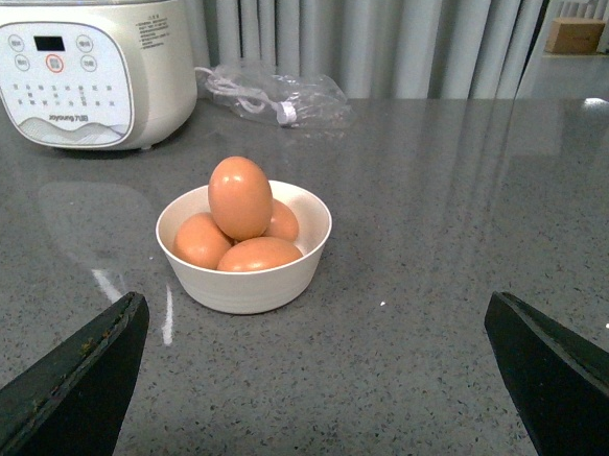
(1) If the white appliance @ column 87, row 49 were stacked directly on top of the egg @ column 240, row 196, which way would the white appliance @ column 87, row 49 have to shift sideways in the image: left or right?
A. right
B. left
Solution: A
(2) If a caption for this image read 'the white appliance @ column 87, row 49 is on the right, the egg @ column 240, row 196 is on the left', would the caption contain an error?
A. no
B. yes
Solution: B
